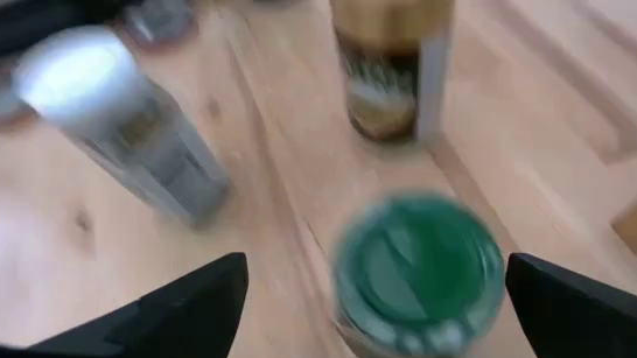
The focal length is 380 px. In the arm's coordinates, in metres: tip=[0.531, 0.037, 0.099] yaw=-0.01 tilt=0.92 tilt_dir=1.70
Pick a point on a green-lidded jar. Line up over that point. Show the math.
Green-lidded jar: at (417, 274)
Spot straight below the gripper: (380, 272)
Offset right in the picture ≈ 0.010 m
Offset up in the picture ≈ -0.005 m
Picture right, in the arm's axes = (cos(yaw), sin(yaw)) = (cos(-0.01), sin(-0.01)) = (1.000, -0.010)
Picture up, in the arm's axes = (-sin(yaw), cos(yaw)) = (0.010, 1.000)
Move = offset right × picture right + offset up × picture up = 0.010 × (1.000, -0.010) + (-0.005) × (0.010, 1.000) = (0.010, -0.005) m
New position = tip + move = (0.531, 0.037) + (0.010, -0.005) = (0.541, 0.032) m
Distance to move = √(0.010² + (-0.005)²) = 0.011 m
Lined up to begin with (within 0.02 m)? 0.011 < 0.02, so yes
